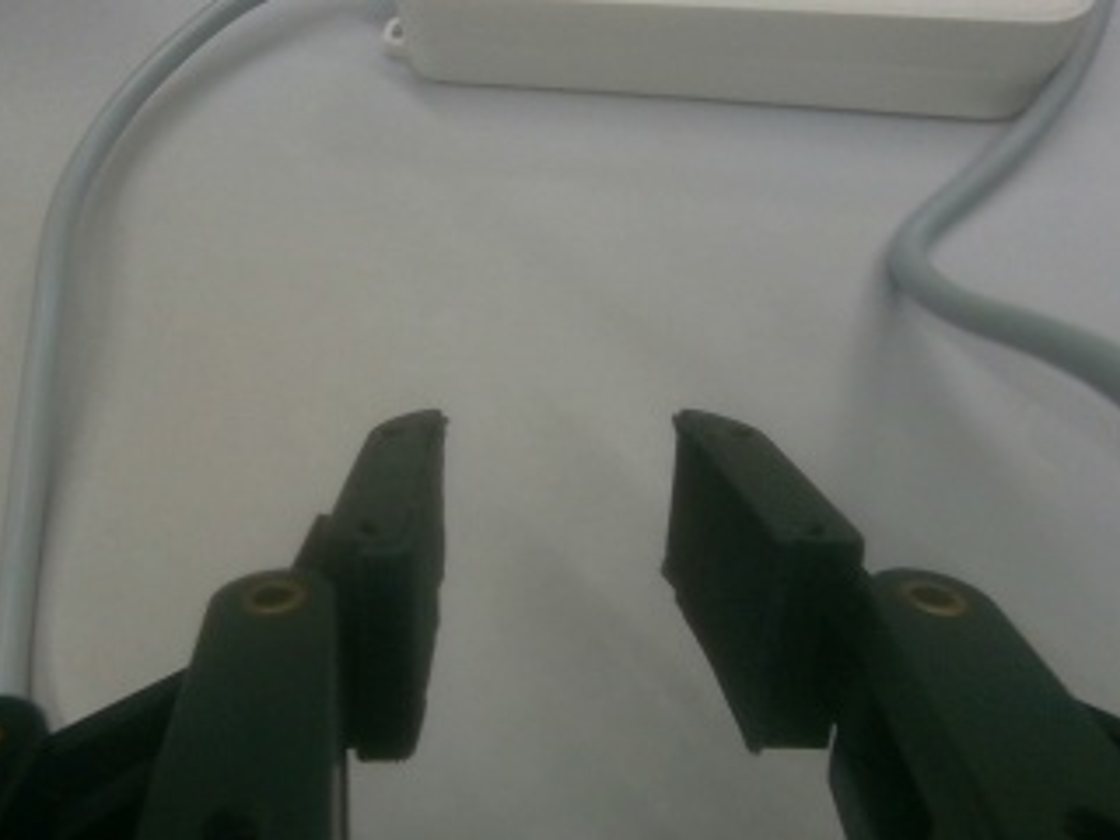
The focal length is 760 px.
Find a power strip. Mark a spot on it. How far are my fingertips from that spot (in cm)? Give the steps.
Where the fingertips would meet: pixel (552, 463), depth ≈ 11.2 cm
Power strip: pixel (908, 57), depth ≈ 18.0 cm
Ahead = object depth - fingertip depth = 18.0 - 11.2 = 6.8 cm
Right of the fingertips ≈ 9.0 cm
Down from the fingertips ≈ -9.3 cm
Distance = √(ahead² + right² + down²) = √(6.8² + 9.0² + (-9.3)²) = 14.6 cm
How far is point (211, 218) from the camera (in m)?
0.203
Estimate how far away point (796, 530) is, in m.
0.073
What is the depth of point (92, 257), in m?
0.201
